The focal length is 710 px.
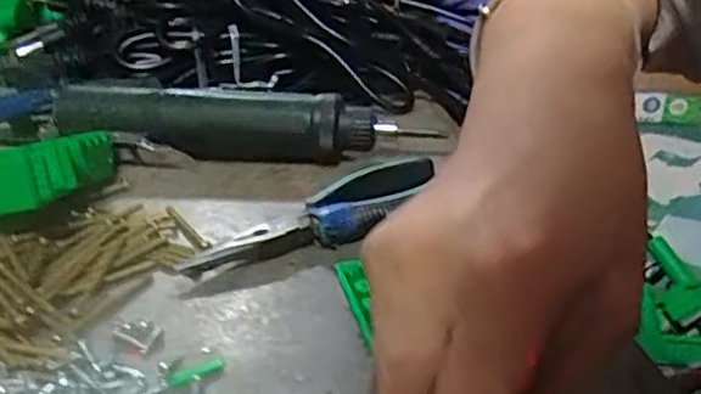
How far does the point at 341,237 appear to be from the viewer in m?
0.356

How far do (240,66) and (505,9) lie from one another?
0.977ft

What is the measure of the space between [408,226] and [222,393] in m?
0.122

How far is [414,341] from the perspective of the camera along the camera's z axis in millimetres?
175

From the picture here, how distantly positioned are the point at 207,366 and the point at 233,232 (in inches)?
4.38

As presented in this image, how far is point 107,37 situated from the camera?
55.3 centimetres

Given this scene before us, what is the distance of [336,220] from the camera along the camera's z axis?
358 mm

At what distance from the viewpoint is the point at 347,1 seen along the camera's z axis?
55.2 centimetres

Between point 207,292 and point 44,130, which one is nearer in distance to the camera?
point 207,292

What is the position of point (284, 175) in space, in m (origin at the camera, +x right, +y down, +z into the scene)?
(-0.042, -0.013, 0.444)

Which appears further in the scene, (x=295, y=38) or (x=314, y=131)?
(x=295, y=38)

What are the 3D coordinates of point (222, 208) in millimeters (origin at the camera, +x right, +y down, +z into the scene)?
(-73, 7, 402)

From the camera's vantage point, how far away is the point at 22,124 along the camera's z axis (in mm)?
500

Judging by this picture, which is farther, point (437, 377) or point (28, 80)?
point (28, 80)

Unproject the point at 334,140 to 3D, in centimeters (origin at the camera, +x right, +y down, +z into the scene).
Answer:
(-1.0, -3.5, 43.5)

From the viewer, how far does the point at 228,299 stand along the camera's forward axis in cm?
32.2

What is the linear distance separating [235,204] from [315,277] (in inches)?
3.76

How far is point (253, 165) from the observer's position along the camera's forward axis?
45.4 cm

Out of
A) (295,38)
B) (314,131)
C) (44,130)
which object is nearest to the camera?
(314,131)

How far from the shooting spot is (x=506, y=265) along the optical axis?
16.6 centimetres

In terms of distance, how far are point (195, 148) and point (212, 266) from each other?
0.132 meters

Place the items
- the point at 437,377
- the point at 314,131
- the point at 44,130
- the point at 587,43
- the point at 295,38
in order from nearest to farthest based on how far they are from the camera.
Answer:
1. the point at 437,377
2. the point at 587,43
3. the point at 314,131
4. the point at 44,130
5. the point at 295,38

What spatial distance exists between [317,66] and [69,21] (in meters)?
0.201
